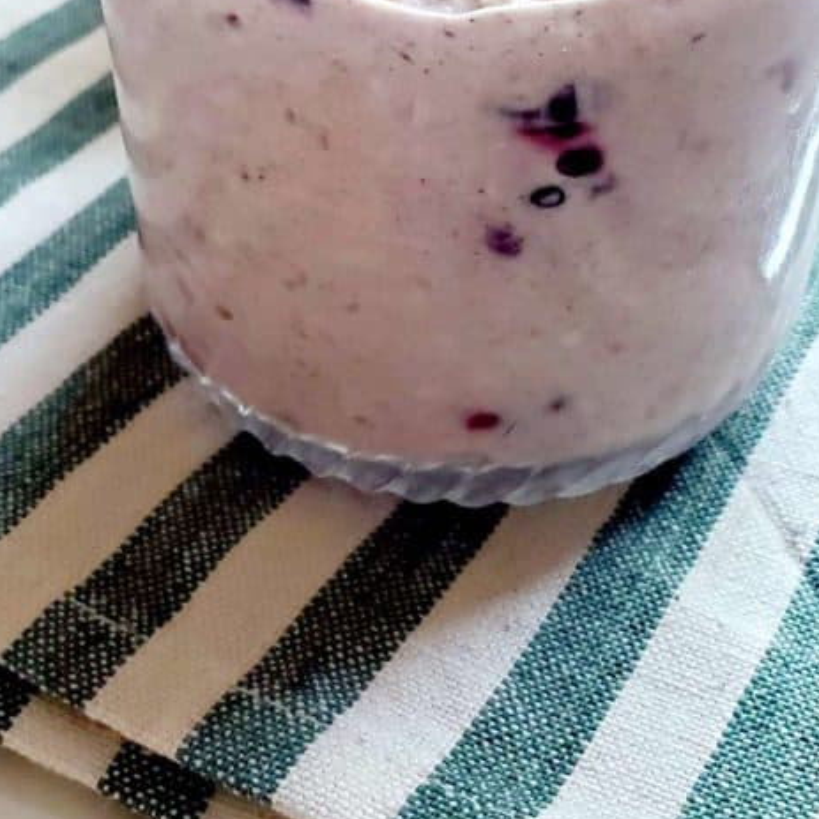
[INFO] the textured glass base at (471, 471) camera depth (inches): 11.7
